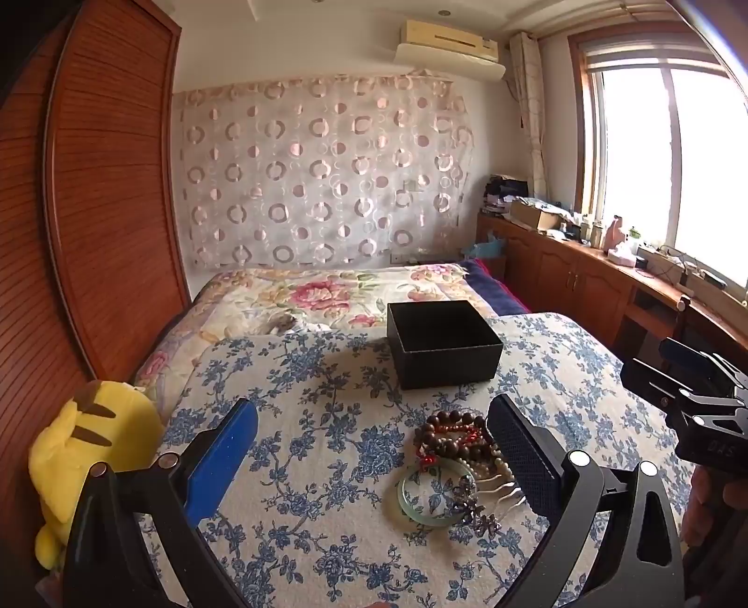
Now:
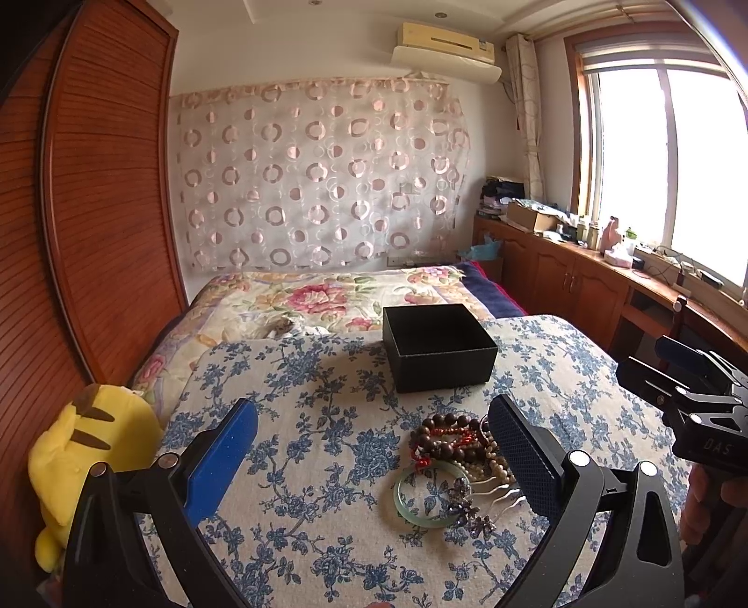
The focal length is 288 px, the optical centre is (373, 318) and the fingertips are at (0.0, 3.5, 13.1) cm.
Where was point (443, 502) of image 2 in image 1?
[448, 500]
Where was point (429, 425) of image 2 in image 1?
[434, 422]
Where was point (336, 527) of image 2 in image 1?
[339, 526]
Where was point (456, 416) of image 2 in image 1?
[461, 414]
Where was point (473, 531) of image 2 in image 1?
[478, 529]
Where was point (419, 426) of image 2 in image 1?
[424, 423]
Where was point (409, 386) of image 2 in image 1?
[414, 382]
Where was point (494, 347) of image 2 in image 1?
[499, 344]
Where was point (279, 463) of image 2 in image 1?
[282, 460]
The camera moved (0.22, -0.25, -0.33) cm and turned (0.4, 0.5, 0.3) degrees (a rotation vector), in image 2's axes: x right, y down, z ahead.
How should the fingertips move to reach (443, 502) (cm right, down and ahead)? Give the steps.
Match in image 1: (448, 500)
Lens distortion: too large to triangulate
Depth by eye ≈ 21.2 cm
Right of the camera ≈ 6.2 cm
Down from the camera ≈ 16.3 cm
Offset = (right, down, depth) - fingertips = (6.2, 16.3, 21.2) - (0.0, 3.5, 13.1) = (6.2, 12.8, 8.1) cm
Is that point where the fingertips would close? no
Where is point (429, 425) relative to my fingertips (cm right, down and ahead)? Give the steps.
Match in image 1: (434, 422)
Lens distortion: small
Corrected for the turn = (434, 422) rotated by (-0.4, -0.5, -0.3) degrees = (432, 424)
Disparity in x = 432 - 429 = 3 px, too small to triangulate
Depth by eye ≈ 28.5 cm
Right of the camera ≈ 5.9 cm
Down from the camera ≈ 11.3 cm
Offset = (right, down, depth) - fingertips = (5.9, 11.3, 28.5) - (0.0, 3.5, 13.1) = (5.9, 7.8, 15.4) cm
Is that point where the fingertips would close? no
